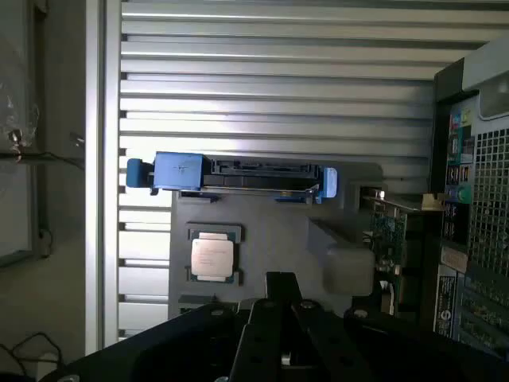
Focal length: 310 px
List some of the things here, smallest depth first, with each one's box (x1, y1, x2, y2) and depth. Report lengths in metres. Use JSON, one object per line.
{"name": "blue and black bracket", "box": [126, 152, 338, 203], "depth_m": 0.176}
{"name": "green circuit board", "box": [466, 277, 509, 308], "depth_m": 0.254}
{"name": "green circuit board", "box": [371, 210, 407, 272], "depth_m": 0.266}
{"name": "green circuit board", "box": [462, 295, 509, 335], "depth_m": 0.278}
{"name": "green circuit board", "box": [460, 318, 503, 351], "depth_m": 0.285}

